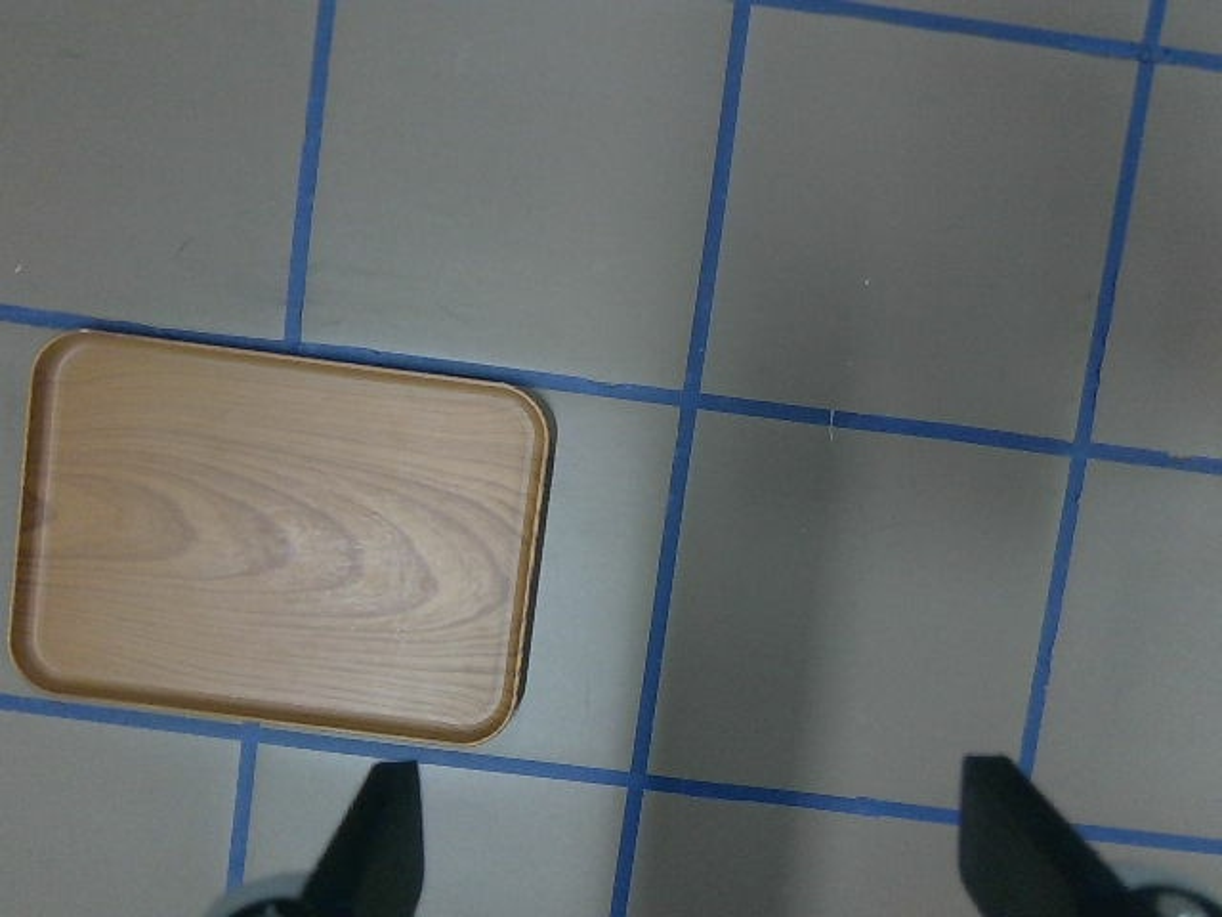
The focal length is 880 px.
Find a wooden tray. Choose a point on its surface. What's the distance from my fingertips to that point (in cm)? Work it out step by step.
Where the fingertips would meet: at (684, 778), depth ≈ 16.0 cm
Wooden tray: at (264, 535), depth ≈ 53.8 cm
Forward = object depth - fingertip depth = 53.8 - 16.0 = 37.8 cm
Right of the fingertips ≈ -22.8 cm
Down from the fingertips ≈ -1.0 cm
Straight-line distance = sqrt(forward^2 + right^2 + down^2) = sqrt(37.8^2 + (-22.8)^2 + (-1.0)^2) = 44.2 cm
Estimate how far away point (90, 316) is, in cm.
52.9
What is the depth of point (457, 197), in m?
0.528
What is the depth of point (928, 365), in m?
0.537
